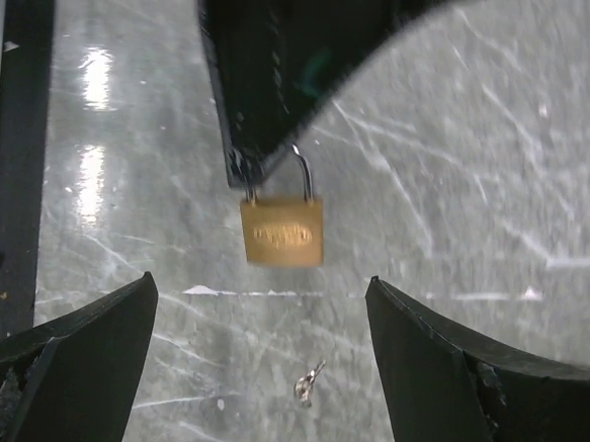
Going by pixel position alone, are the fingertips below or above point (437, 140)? below
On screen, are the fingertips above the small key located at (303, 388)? yes
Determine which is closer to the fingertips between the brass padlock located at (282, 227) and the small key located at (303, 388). the brass padlock
